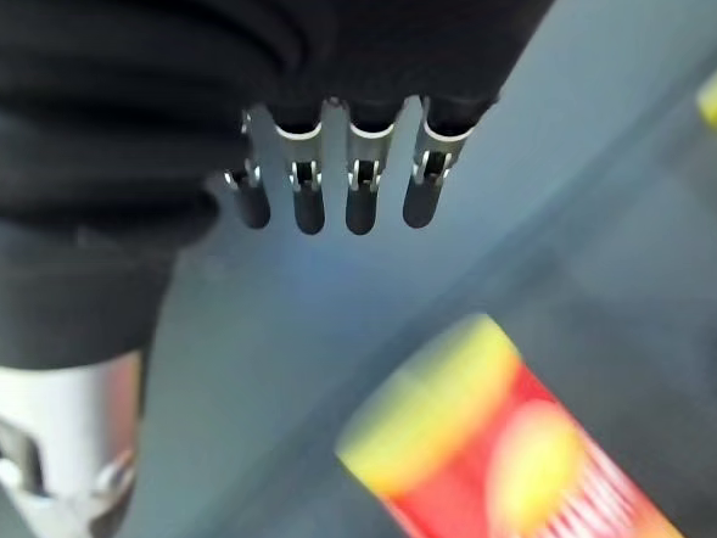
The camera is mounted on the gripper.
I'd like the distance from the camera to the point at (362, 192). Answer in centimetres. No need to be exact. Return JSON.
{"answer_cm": 16}
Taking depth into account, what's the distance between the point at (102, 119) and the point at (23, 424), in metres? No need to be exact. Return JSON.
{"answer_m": 0.07}
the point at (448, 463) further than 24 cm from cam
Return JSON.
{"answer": false}
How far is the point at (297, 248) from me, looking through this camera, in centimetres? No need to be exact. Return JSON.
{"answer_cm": 29}
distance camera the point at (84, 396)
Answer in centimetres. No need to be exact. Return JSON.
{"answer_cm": 7}
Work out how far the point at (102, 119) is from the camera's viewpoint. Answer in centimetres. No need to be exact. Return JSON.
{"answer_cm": 5}
